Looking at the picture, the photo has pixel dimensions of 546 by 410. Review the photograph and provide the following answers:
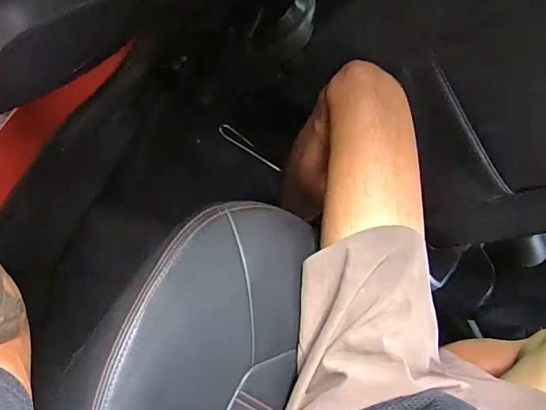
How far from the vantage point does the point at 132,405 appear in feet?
1.098

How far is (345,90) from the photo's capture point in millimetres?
526

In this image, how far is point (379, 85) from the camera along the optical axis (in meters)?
0.531

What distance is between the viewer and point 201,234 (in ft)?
1.377

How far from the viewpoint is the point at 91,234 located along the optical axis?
640mm

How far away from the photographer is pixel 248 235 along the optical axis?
0.461m

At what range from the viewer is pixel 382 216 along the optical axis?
1.555ft

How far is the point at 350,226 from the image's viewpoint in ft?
1.557
